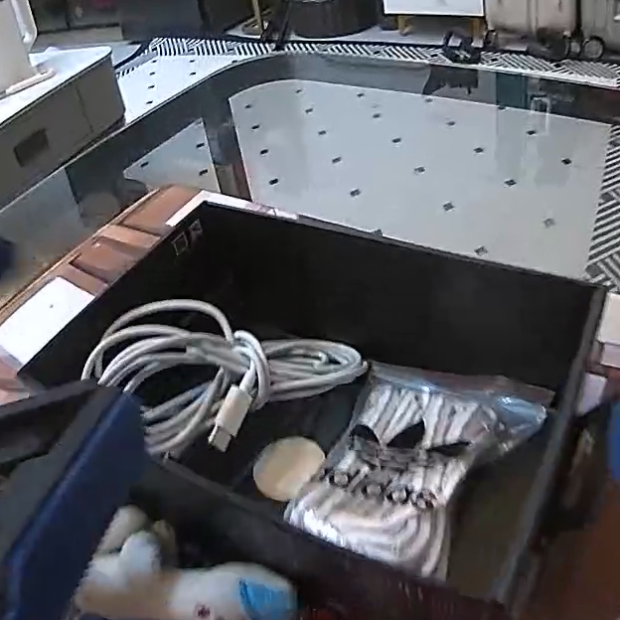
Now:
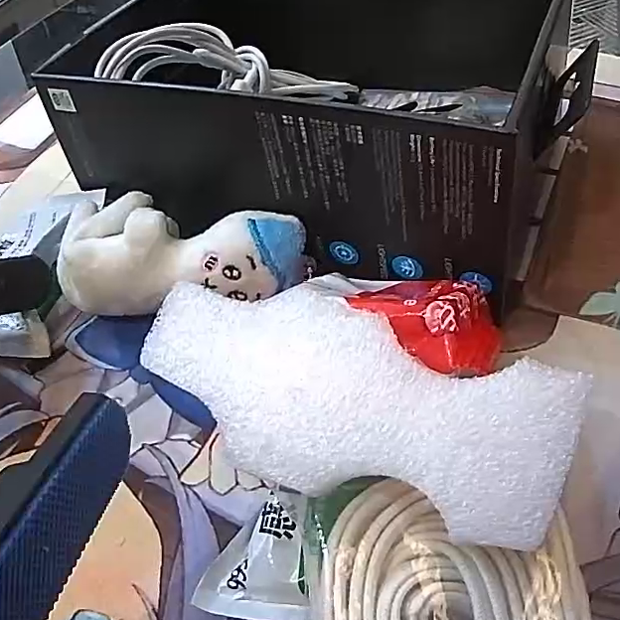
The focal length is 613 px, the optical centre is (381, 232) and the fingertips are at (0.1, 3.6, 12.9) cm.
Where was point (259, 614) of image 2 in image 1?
out of view
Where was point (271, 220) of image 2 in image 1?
[263, 585]
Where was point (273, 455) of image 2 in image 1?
out of view
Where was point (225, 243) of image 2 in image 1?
[216, 601]
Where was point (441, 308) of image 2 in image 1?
out of view
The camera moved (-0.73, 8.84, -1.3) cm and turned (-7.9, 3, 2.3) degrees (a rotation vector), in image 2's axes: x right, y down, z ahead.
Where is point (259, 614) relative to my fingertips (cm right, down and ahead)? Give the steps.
In image 1: out of view, so can't triangulate
Depth by eye ≈ 12.1 cm
Right of the camera ≈ -2.9 cm
Down from the camera ≈ 8.9 cm
Offset = (right, down, depth) − fingertips = (-2.9, 8.9, 12.1) − (0.1, 3.6, 12.9) = (-3.0, 5.3, -0.8) cm
Between the fingers? no
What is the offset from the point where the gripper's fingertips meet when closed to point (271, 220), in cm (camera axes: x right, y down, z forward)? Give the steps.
In image 1: (263, 585)
Lens distortion: too large to triangulate
Depth by eye ≈ 18.2 cm
Right of the camera = (x − centre x) × depth / focal length = (271 − 381) × 18.2 / 613 = -3.3 cm
Down from the camera = (y − centre y) × depth / focal length = (220 − 232) × 18.2 / 613 = -0.4 cm
Offset = (right, down, depth) − fingertips = (-3.3, -0.4, 18.2) − (0.1, 3.6, 12.9) = (-3.4, -4.0, 5.3) cm
Between the fingers? no
